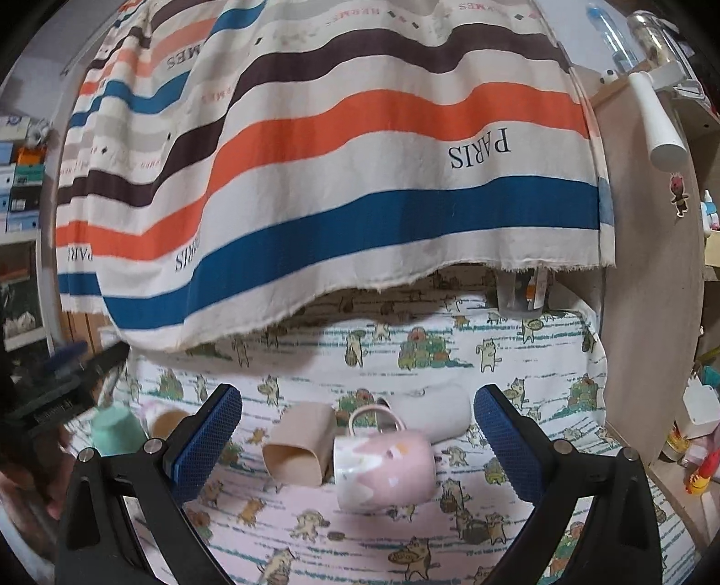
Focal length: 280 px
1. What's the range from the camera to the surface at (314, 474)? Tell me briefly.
Depth: 11.4 in.
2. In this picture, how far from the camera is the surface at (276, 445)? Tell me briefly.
11.6 in, roughly.
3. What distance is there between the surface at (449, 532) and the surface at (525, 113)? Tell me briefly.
Approximately 19.1 in.
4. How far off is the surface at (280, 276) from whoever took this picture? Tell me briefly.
About 13.0 in from the camera.
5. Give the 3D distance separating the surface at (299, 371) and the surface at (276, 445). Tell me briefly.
Just about 5.7 in.
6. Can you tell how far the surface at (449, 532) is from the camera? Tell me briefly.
7.2 in from the camera.
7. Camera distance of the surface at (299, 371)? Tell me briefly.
Depth: 16.8 in.
